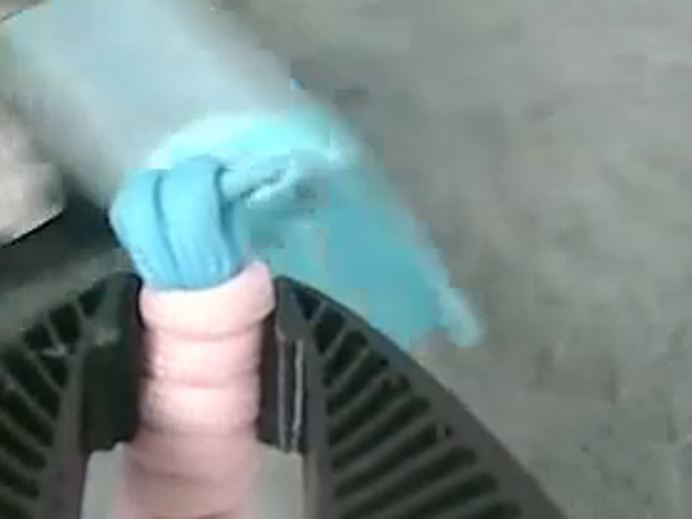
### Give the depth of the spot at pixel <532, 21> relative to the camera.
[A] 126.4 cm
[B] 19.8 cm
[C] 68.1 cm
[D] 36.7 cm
[D]

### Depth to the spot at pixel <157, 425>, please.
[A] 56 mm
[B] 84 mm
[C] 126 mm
[C]

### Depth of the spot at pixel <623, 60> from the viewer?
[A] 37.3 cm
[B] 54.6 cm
[A]

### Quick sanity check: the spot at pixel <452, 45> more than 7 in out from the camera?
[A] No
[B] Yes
[B]

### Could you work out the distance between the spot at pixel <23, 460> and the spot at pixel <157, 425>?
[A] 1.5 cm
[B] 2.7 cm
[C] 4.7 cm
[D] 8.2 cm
[B]

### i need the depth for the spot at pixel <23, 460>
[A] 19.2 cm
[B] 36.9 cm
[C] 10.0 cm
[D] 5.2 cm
[C]

